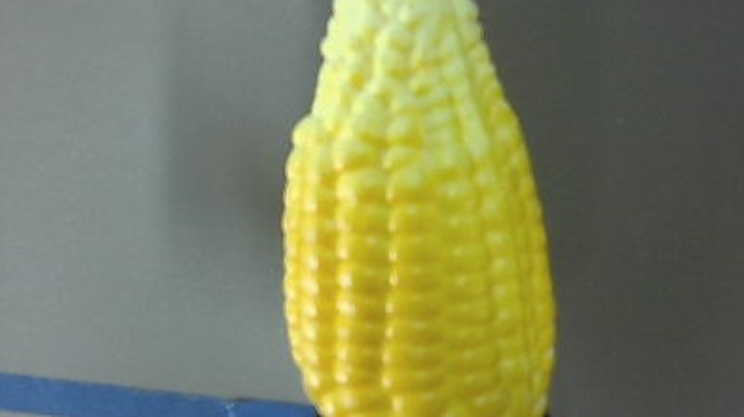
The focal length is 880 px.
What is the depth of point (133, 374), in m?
0.219
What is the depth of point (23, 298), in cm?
21.7
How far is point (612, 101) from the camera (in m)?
0.203
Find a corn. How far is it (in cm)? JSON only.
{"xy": [416, 254], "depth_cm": 12.6}
